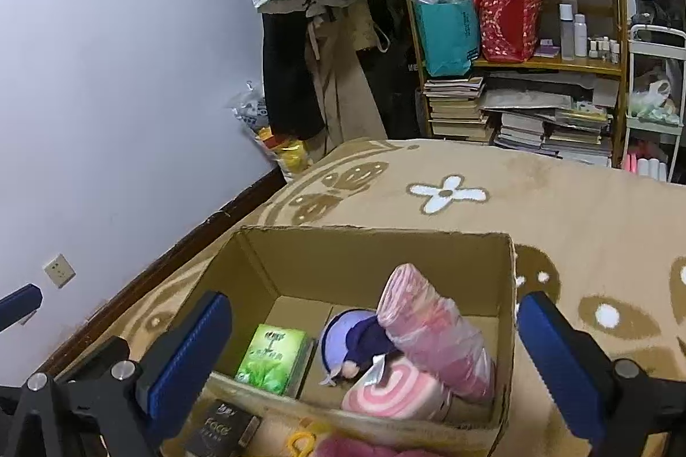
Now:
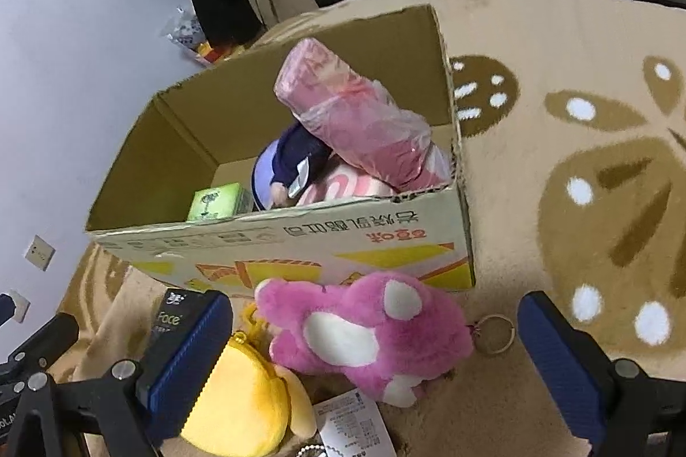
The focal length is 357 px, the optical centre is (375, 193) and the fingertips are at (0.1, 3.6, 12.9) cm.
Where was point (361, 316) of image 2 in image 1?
out of view
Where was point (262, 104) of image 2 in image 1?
[339, 269]
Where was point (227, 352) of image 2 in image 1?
out of view
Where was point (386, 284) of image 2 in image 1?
out of view
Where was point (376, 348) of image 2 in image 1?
out of view
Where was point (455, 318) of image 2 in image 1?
out of view
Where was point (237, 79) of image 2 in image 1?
[323, 244]
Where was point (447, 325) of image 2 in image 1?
out of view
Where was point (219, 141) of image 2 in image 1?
[288, 281]
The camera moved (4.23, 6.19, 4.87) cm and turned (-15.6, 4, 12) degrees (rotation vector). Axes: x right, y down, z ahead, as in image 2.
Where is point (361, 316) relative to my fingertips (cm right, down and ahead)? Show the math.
Same point in image 1: out of view, so can't triangulate
Estimated depth: about 16.0 cm
Right of the camera: about -0.6 cm
Down from the camera: about 5.7 cm
Offset = (right, down, depth) - fingertips = (-0.6, 5.7, 16.0) - (0.1, 3.6, 12.9) = (-0.7, 2.1, 3.1) cm
Between the fingers? no
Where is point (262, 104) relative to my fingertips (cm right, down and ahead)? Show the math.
Same point in image 1: (339, 269)
Lens distortion: too large to triangulate
Estimated depth: about 27.2 cm
Right of the camera: about -9.2 cm
Down from the camera: about -7.2 cm
Offset = (right, down, depth) - fingertips = (-9.2, -7.2, 27.2) - (0.1, 3.6, 12.9) = (-9.3, -10.8, 14.3) cm
Between the fingers? no
